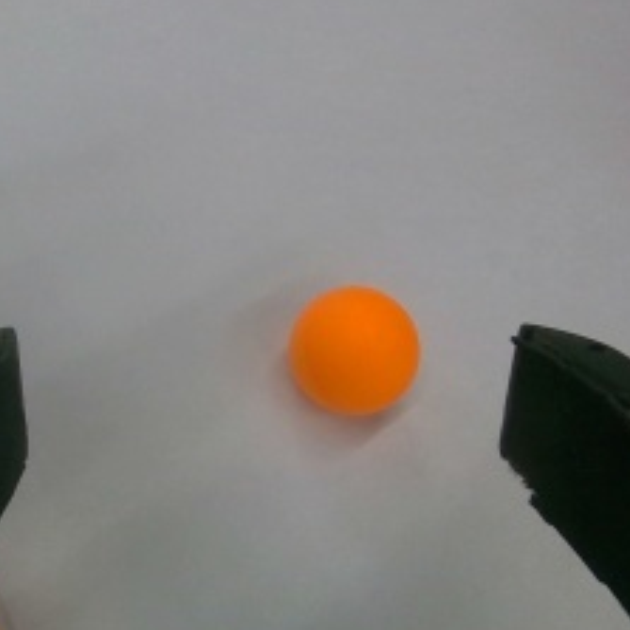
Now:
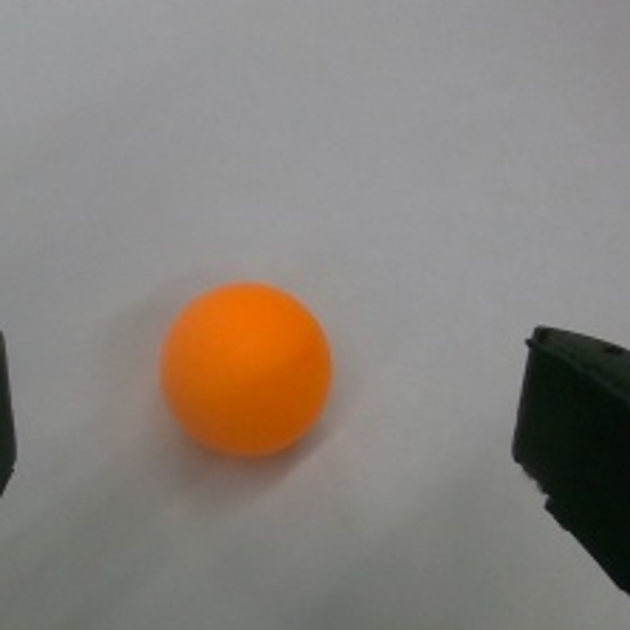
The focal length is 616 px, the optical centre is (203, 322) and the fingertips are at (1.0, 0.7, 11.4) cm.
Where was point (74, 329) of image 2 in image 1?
[210, 317]
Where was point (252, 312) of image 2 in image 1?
[360, 308]
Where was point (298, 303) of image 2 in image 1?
[396, 303]
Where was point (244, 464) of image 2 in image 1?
[345, 427]
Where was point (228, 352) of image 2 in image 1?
[345, 336]
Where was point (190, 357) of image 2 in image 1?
[310, 341]
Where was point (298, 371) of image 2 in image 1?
[392, 356]
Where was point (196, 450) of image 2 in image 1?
[309, 414]
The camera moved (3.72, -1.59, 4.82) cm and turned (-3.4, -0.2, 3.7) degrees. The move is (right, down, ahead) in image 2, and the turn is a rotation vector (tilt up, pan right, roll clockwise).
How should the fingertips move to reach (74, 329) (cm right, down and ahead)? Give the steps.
Match in image 1: (210, 317)
Lens distortion: small
With the camera's turn undone = (210, 317) rotated by (3.4, 0.2, -3.7) degrees = (211, 280)
Disparity in x = 211 - 74 = 137 px
Pixels from centre = 211 - 203 = 8 px
Depth = (focal length * move right - pixels from centre * move ahead) / disparity = (616 * 3.72 - 8 * 4.82) / 137 = (2291.52 - 38.56) / 137 = 2252.96 / 137 = 16.4 cm
Right of the camera = (x - centre x) * depth / focal length = (74 - 203) * 16.4 / 616 = -3.4 cm
Down from the camera = (y - centre y) * depth / focal length = (329 - 322) * 16.4 / 616 = 0.2 cm
Offset = (right, down, depth) - fingertips = (-3.4, 0.2, 16.4) - (1.0, 0.7, 11.4) = (-4.4, -0.5, 5.0) cm
If I closed now, would that point be between the fingertips? no
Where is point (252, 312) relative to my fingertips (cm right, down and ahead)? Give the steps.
Match in image 1: (360, 308)
Lens distortion: small
With the camera's turn undone = (360, 308) rotated by (3.4, 0.2, -3.7) degrees = (360, 261)
Disparity in x = 360 - 252 = 108 px
Pixels from centre = 360 - 203 = 157 px
Depth = (focal length * move right - pixels from centre * move ahead) / disparity = (616 * 3.72 - 157 * 4.82) / 108 = (2291.52 - 756.74) / 108 = 1534.78 / 108 = 14.2 cm
Right of the camera = (x - centre x) * depth / focal length = (252 - 203) * 14.2 / 616 = 1.1 cm
Down from the camera = (y - centre y) * depth / focal length = (312 - 322) * 14.2 / 616 = -0.2 cm
Offset = (right, down, depth) - fingertips = (1.1, -0.2, 14.2) - (1.0, 0.7, 11.4) = (0.1, -0.9, 2.8) cm
If I closed now, would that point be between the fingertips? no
